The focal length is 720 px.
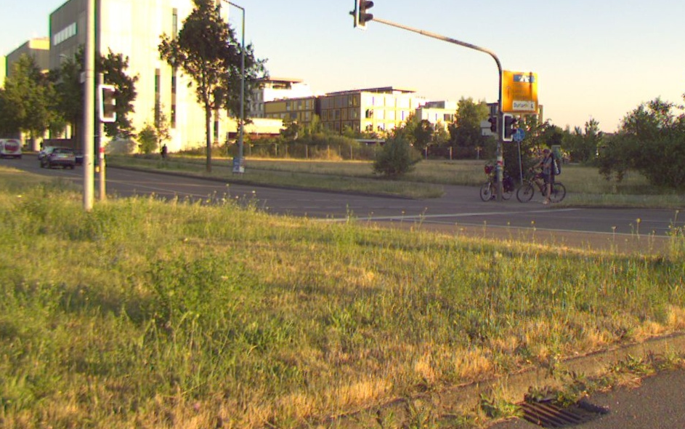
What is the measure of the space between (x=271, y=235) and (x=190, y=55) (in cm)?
3544

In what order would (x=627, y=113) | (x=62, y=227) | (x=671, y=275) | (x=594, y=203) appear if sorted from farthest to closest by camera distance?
(x=627, y=113)
(x=594, y=203)
(x=62, y=227)
(x=671, y=275)

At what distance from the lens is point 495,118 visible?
2538 centimetres

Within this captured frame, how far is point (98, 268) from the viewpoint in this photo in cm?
781

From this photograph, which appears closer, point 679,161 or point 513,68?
point 513,68

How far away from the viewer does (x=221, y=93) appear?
4912 centimetres

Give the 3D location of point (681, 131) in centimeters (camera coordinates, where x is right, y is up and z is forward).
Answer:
(1425, 331, 2900)

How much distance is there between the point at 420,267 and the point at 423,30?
54.5 feet

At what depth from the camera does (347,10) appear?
2149cm

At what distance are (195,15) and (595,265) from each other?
137 feet

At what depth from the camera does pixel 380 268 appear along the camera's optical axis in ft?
26.9

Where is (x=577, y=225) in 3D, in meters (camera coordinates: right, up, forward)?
(5.25, -0.24, 15.75)

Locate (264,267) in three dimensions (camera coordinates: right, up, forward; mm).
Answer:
(-827, -540, 8044)

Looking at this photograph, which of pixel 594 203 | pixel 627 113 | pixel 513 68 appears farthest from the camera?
pixel 627 113

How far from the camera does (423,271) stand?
7820 millimetres

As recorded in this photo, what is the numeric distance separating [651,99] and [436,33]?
12569 millimetres

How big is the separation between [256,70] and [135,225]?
34.8 metres

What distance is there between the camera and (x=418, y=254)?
8.91m

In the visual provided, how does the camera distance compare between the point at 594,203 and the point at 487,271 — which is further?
the point at 594,203

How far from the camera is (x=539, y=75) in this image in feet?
85.9

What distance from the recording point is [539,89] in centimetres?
2622

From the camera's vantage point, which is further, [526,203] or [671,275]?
[526,203]

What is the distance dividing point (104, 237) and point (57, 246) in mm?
617
